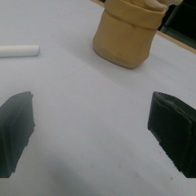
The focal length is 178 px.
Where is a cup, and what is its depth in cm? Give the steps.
Position in the image: (127, 34)
Opposite edges: (99, 21), (152, 38)
Size in the image = √((152 − 99)² + (38 − 21)²) = 56 px
True size ≈ 7.2 cm
Distance = focal length × true size ÷ size in the image = 178 × 7.2 ÷ 56 = 22.9 cm
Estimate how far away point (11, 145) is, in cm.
7.0
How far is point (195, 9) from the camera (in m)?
1.312
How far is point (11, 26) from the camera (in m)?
0.253
